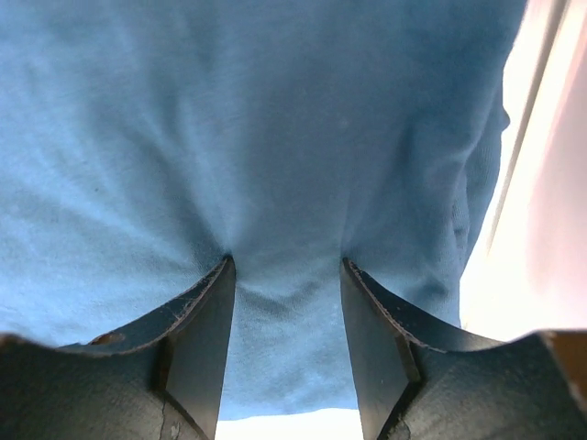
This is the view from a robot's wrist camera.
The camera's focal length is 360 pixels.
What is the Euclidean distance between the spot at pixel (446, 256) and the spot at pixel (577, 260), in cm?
Roughly 7.7 cm.
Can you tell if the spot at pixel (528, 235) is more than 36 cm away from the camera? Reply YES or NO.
NO.
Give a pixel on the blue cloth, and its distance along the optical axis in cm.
(275, 119), 13.1 cm
